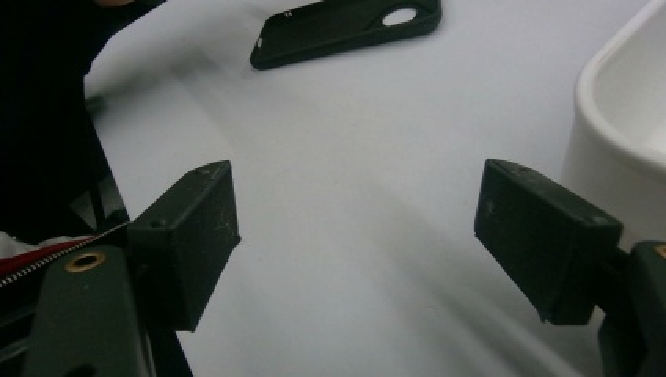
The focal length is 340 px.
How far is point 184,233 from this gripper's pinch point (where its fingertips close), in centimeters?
5.6

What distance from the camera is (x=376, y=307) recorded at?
5.98 inches

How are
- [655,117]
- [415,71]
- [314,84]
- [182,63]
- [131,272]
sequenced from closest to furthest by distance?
1. [131,272]
2. [655,117]
3. [415,71]
4. [314,84]
5. [182,63]

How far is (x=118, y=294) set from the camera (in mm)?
60

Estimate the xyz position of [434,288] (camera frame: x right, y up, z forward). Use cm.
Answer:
(4.5, -4.3, 14.9)

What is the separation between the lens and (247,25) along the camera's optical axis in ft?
1.221

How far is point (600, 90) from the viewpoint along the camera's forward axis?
8.1 centimetres

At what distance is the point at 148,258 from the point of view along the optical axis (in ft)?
0.233

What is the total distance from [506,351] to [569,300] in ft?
0.222

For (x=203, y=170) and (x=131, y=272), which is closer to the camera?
(x=131, y=272)

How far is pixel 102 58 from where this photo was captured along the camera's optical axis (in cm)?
47.2

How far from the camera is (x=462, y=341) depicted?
5.24 inches

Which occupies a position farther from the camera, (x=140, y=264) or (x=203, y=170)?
(x=203, y=170)

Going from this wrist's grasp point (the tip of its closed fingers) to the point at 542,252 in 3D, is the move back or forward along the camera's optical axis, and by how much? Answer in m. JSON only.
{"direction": "back", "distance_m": 0.036}

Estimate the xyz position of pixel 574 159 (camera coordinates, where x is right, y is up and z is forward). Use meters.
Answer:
(0.110, 0.014, 0.154)

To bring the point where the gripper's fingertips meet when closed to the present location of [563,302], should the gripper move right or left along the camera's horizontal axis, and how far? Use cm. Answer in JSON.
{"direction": "right", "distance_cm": 4.0}

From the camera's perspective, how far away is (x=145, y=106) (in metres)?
0.342

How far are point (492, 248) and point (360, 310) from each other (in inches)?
2.98

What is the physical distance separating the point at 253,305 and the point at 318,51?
0.210 meters

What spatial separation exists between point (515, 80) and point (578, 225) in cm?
16.4

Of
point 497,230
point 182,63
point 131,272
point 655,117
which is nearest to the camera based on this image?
point 131,272

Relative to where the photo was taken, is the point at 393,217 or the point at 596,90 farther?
the point at 393,217

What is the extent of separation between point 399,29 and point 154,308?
0.253 meters

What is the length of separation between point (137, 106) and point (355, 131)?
0.255 m

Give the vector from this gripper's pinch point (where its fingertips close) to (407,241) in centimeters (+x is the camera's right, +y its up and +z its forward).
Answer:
(2.8, -1.7, 5.3)

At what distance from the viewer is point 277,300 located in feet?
0.558

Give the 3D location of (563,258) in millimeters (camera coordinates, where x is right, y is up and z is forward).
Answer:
(48, -14, 71)
